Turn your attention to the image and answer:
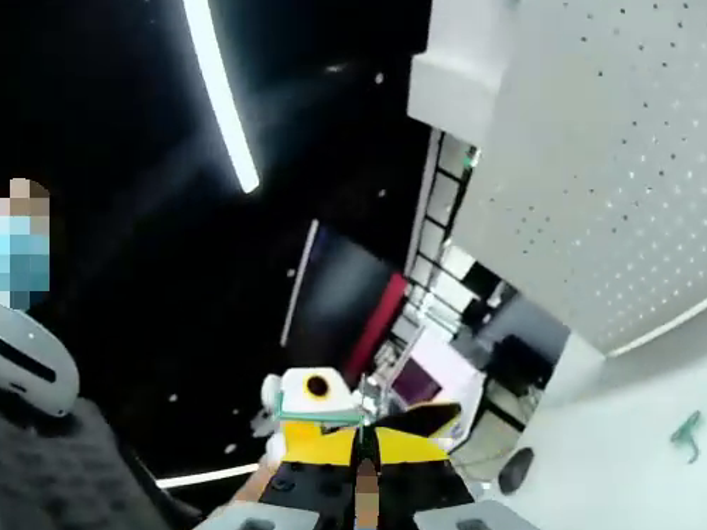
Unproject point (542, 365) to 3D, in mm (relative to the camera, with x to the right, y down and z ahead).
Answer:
(1667, 857, 2158)

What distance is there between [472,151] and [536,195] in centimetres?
358.6

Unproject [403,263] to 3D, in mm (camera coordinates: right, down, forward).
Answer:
(959, -31, 5697)

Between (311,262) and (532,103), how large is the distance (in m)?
0.752

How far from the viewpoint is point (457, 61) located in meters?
2.198

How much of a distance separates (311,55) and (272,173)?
1.005m

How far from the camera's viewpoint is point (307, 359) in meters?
1.051

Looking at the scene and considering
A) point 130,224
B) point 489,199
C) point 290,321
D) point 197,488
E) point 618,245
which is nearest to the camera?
point 618,245

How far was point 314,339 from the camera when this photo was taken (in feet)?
3.266

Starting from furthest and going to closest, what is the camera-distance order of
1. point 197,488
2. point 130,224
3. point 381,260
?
1. point 197,488
2. point 130,224
3. point 381,260

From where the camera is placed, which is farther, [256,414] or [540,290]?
[256,414]

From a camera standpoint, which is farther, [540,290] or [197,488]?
[197,488]

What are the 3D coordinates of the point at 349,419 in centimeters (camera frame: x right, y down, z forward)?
(-0.4, 14.2, 25.2)

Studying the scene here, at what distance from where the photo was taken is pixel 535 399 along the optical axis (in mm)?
2034

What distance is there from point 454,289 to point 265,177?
166.26 inches

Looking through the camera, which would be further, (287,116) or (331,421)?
(287,116)

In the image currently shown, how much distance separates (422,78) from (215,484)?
6.742 meters

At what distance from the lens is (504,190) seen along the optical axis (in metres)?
0.350

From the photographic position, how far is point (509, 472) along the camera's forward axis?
38.6 cm

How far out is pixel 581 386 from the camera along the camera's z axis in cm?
40.4

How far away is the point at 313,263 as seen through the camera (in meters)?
0.903

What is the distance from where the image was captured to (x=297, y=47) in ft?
5.450

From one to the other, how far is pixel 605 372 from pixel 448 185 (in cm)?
405.2
